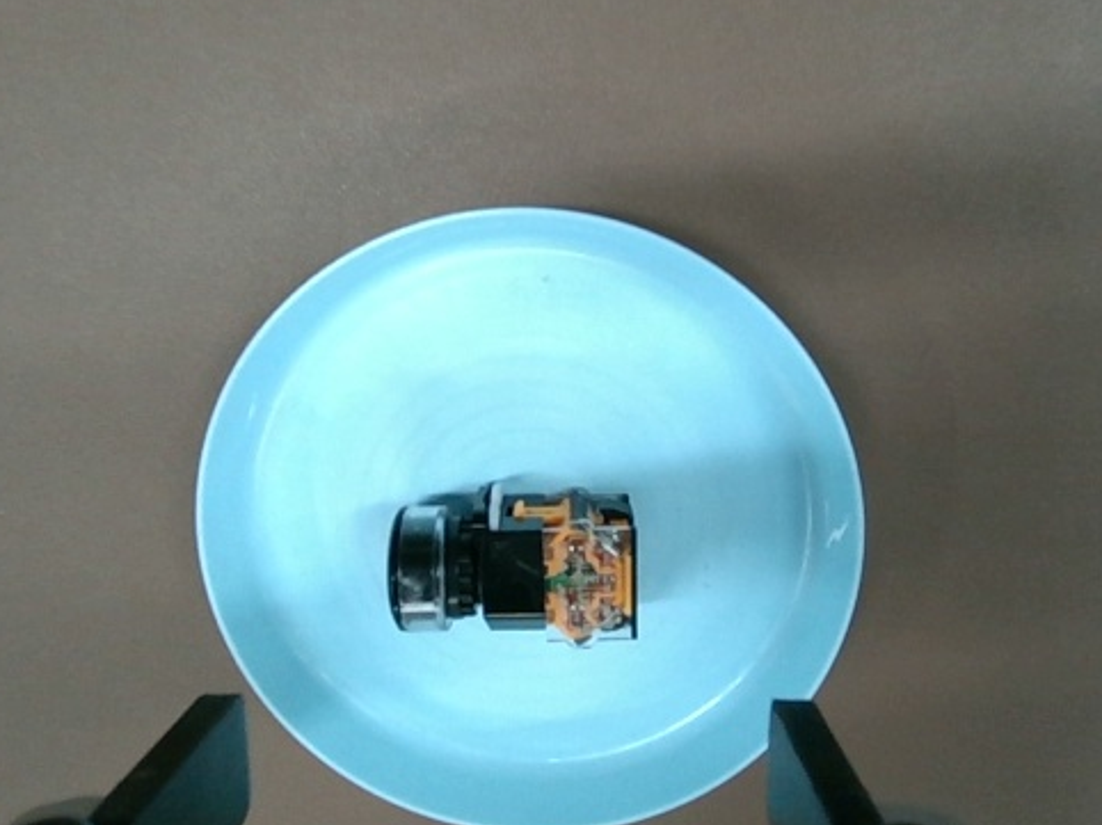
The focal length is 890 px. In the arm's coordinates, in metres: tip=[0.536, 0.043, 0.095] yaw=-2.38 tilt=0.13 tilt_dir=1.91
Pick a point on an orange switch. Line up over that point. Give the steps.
Orange switch: pixel (522, 567)
Where the gripper would land: (538, 591)
Offset right in the picture ~ -0.004 m
Offset up in the picture ~ 0.006 m
Picture right, in the arm's axes = (cos(yaw), sin(yaw)) = (cos(-2.38), sin(-2.38)) = (-0.724, -0.690)
Picture up, in the arm's axes = (-sin(yaw), cos(yaw)) = (0.690, -0.724)
Move = offset right * picture right + offset up * picture up = -0.004 * (-0.724, -0.690) + 0.006 * (0.690, -0.724) = (0.007, -0.002) m
Target = tip + move = (0.536, 0.043) + (0.007, -0.002) = (0.543, 0.041) m
Length of the move = sqrt(0.007**2 + (-0.002)**2) = 0.007 m
Lined up to begin with (within 0.02 m)? 0.007 < 0.02, so yes
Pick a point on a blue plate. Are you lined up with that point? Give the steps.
Blue plate: pixel (305, 403)
Where the gripper would land: (538, 591)
Offset right in the picture ~ -0.068 m
Offset up in the picture ~ 0.046 m
Picture right, in the arm's axes = (cos(yaw), sin(yaw)) = (cos(-2.38), sin(-2.38)) = (-0.724, -0.690)
Picture up, in the arm's axes = (-sin(yaw), cos(yaw)) = (0.690, -0.724)
Move = offset right * picture right + offset up * picture up = -0.068 * (-0.724, -0.690) + 0.046 * (0.690, -0.724) = (0.081, 0.014) m
Target = tip + move = (0.536, 0.043) + (0.081, 0.014) = (0.617, 0.057) m
Length of the move = sqrt(0.081**2 + 0.014**2) = 0.082 m
Lined up (within 0.02 m)? 0.082 >= 0.02, so no
